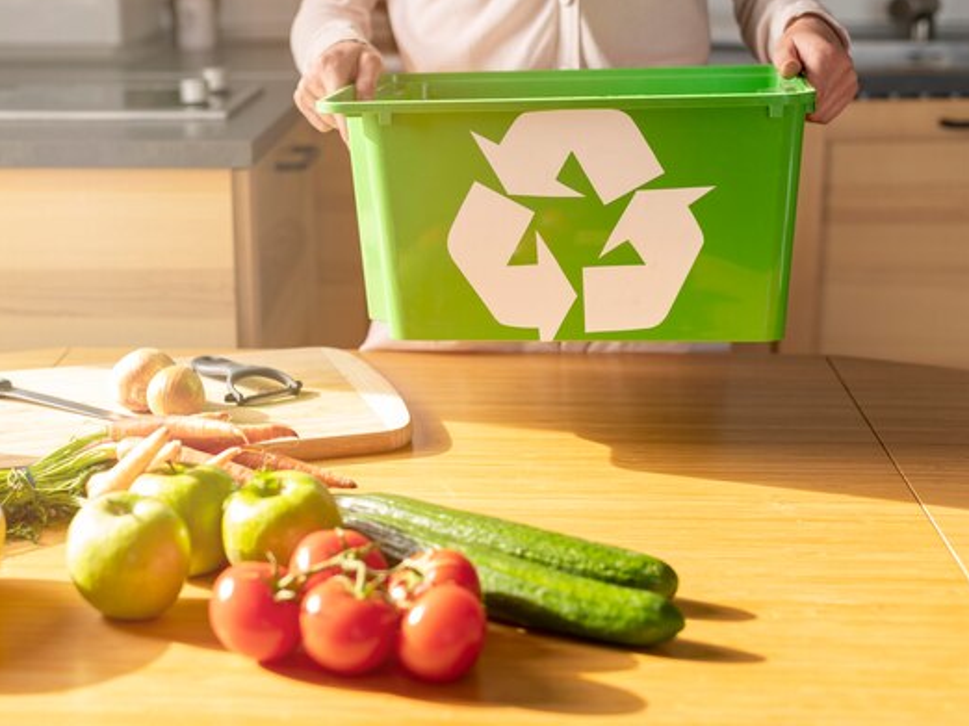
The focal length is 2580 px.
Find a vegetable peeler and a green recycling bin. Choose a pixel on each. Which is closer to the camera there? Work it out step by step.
Vegetable peeler: pixel (247, 374), depth ~ 215.4 cm
Green recycling bin: pixel (578, 203), depth ~ 194.9 cm
Depths: 194.9 < 215.4
Closer: green recycling bin
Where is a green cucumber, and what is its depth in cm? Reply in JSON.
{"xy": [541, 591], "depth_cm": 167.7}
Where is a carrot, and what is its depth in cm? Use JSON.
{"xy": [182, 431], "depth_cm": 195.8}
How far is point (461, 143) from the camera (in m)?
1.949
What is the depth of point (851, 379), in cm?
224.0
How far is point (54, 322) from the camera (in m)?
2.737
